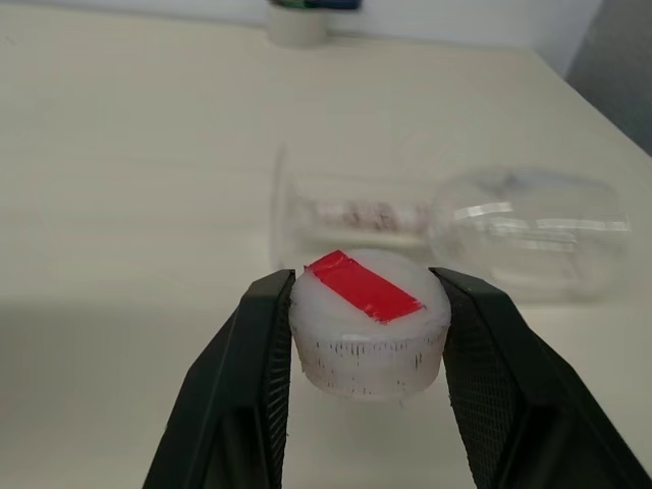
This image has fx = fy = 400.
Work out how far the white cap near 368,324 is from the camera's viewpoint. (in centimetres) around 7.7 cm
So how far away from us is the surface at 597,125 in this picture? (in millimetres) around 467 mm
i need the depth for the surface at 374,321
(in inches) around 3.1 in
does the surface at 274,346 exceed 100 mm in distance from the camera nope
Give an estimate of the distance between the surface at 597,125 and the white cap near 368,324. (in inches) around 20.6 in
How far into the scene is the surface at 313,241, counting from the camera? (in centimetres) around 24.8 cm
